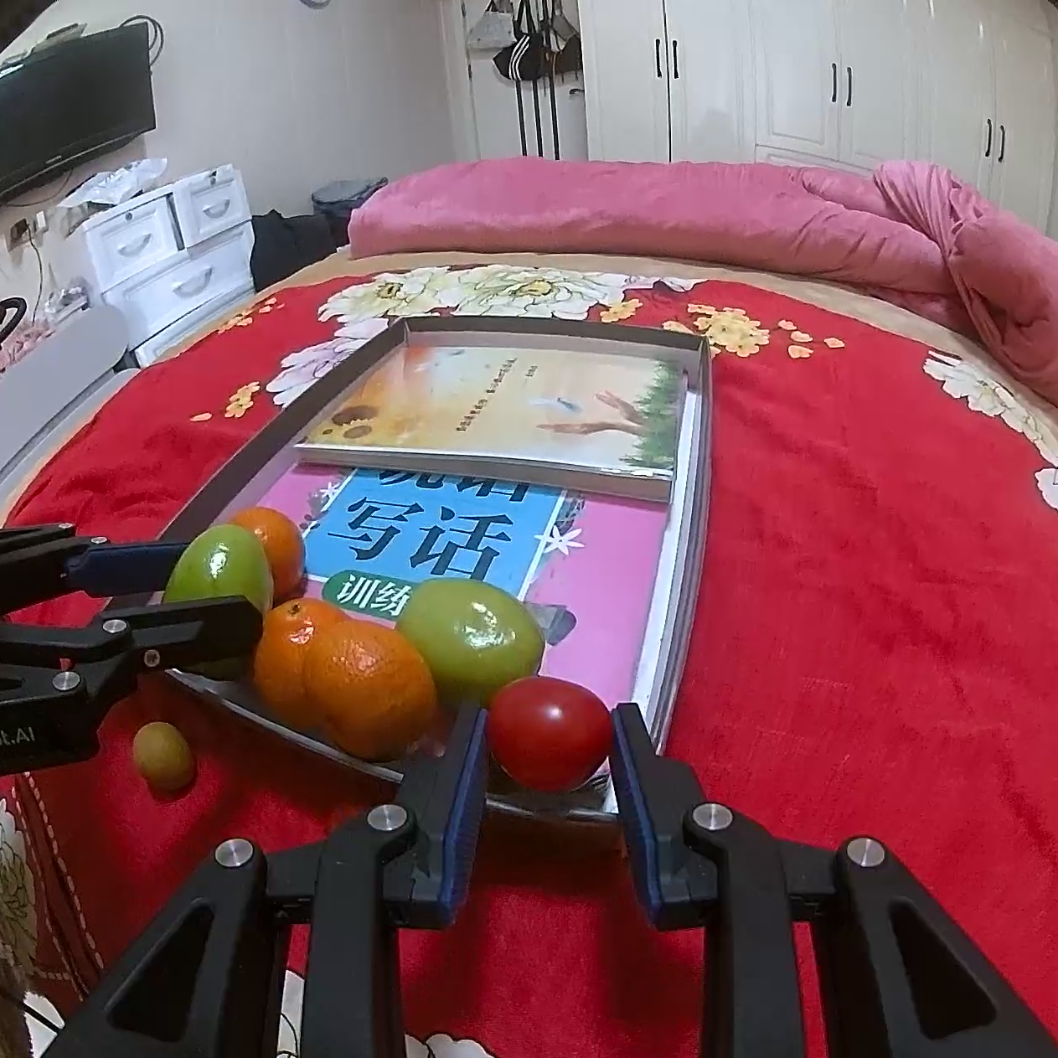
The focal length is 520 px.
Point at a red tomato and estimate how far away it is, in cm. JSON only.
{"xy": [550, 734], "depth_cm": 10.5}
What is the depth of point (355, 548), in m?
0.22
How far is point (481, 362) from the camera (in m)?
0.32
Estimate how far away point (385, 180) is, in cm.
165.6
